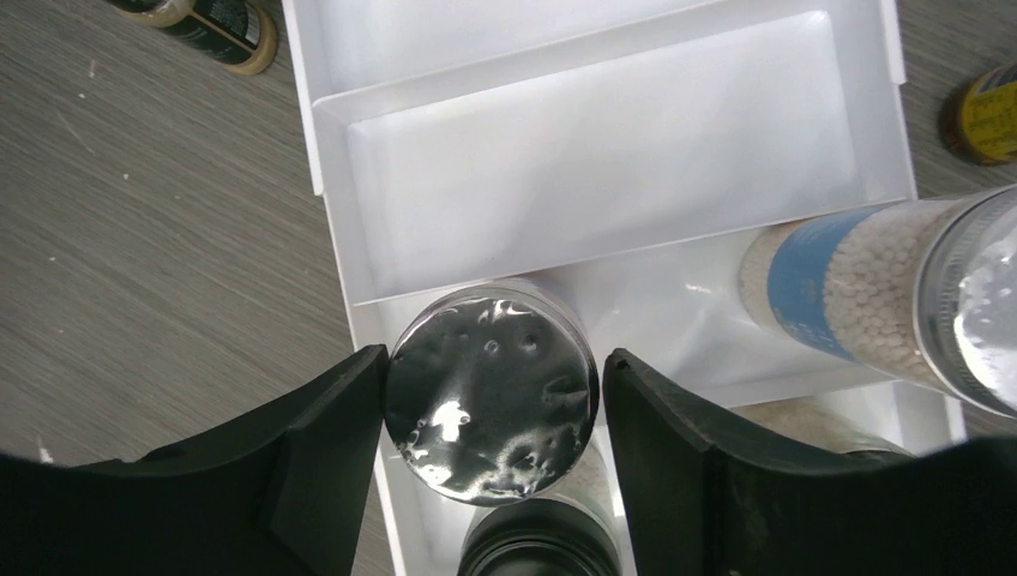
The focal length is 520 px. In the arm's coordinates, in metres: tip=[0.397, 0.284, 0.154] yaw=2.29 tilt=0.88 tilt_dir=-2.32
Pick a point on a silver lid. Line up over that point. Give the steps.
Silver lid: at (492, 393)
Going straight down, the gripper lands at: (491, 357)
Offset right in the image: about 0.003 m
Offset up in the image: about -0.008 m
Image right, in the arm's axes = (cos(yaw), sin(yaw)) = (cos(2.29), sin(2.29)) = (-0.659, 0.752)
Image up, in the arm's axes = (-sin(yaw), cos(yaw)) = (-0.752, -0.659)
Move = offset right * image right + offset up * image up = 0.003 * (-0.659, 0.752) + (-0.008) * (-0.752, -0.659) = (0.004, 0.008) m
Goal = tip + move = (0.397, 0.284) + (0.004, 0.008) = (0.401, 0.292) m
Distance to move = sqrt(0.004^2 + 0.008^2) = 0.009 m
Lined up before moving (within 0.02 m)? 0.009 < 0.02, so yes
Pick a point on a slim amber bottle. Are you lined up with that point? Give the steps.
Slim amber bottle: at (980, 108)
Going straight down, the gripper lands at: (491, 357)
Offset right in the image: about 0.204 m
Offset up in the image: about 0.099 m
Image right, in the arm's axes = (cos(yaw), sin(yaw)) = (cos(2.29), sin(2.29)) = (-0.659, 0.752)
Image up, in the arm's axes = (-sin(yaw), cos(yaw)) = (-0.752, -0.659)
Move = offset right * image right + offset up * image up = 0.204 * (-0.659, 0.752) + 0.099 * (-0.752, -0.659) = (-0.209, 0.088) m
Goal = tip + move = (0.397, 0.284) + (-0.209, 0.088) = (0.188, 0.372) m
Distance to move = sqrt((-0.209)^2 + 0.088^2) = 0.227 m
Lined up (within 0.02 m)? 0.227 >= 0.02, so no
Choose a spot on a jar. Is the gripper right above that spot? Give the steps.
Jar: at (880, 282)
Going straight down, the gripper lands at: (491, 357)
Offset right in the image: about 0.111 m
Offset up in the image: about 0.021 m
Image right, in the arm's axes = (cos(yaw), sin(yaw)) = (cos(2.29), sin(2.29)) = (-0.659, 0.752)
Image up, in the arm's axes = (-sin(yaw), cos(yaw)) = (-0.752, -0.659)
Move = offset right * image right + offset up * image up = 0.111 * (-0.659, 0.752) + 0.021 * (-0.752, -0.659) = (-0.089, 0.070) m
Goal = tip + move = (0.397, 0.284) + (-0.089, 0.070) = (0.308, 0.354) m
Distance to move = sqrt((-0.089)^2 + 0.070^2) = 0.113 m
Lined up (within 0.02 m)? 0.113 >= 0.02, so no
